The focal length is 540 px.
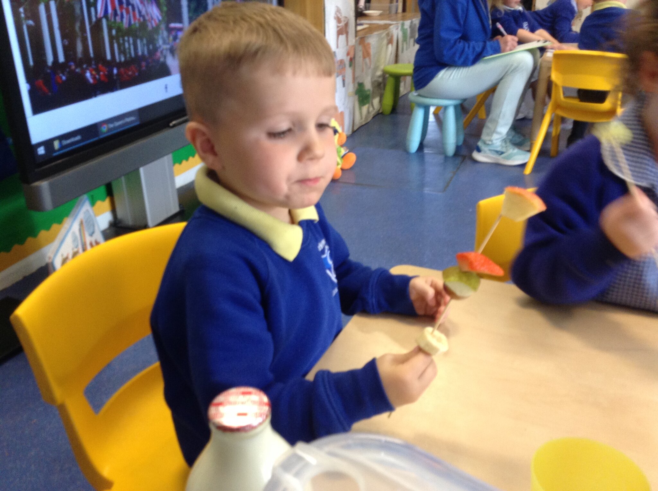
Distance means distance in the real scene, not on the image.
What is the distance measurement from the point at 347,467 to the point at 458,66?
11.1 ft

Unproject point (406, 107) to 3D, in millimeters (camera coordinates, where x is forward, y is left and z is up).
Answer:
(4934, -702, 1255)

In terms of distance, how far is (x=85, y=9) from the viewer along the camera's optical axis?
165 cm

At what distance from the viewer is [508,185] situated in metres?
3.17

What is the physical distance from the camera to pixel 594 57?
9.57 ft

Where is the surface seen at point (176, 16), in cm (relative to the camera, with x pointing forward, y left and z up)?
(206, 58, 87)

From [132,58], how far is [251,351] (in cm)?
160

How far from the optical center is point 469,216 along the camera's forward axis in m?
2.72

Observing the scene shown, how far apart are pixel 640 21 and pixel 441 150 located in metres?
2.95

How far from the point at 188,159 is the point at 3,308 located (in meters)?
1.32

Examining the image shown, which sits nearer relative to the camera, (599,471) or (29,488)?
(599,471)

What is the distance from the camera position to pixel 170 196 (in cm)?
256

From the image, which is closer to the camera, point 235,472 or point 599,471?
point 235,472

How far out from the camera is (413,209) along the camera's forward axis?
2816mm

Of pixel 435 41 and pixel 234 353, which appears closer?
pixel 234 353

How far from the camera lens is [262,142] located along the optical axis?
0.66 meters

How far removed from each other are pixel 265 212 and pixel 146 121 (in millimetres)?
1410

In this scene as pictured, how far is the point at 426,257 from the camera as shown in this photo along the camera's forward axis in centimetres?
231

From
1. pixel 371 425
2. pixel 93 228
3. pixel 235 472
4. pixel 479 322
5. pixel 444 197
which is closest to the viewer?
pixel 235 472

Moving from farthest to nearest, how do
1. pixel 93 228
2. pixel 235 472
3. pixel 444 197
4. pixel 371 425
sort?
pixel 444 197
pixel 93 228
pixel 371 425
pixel 235 472

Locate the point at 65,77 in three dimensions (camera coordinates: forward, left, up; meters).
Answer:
(1.61, 0.78, 0.50)

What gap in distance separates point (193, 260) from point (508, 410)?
401 mm

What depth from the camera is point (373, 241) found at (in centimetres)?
246
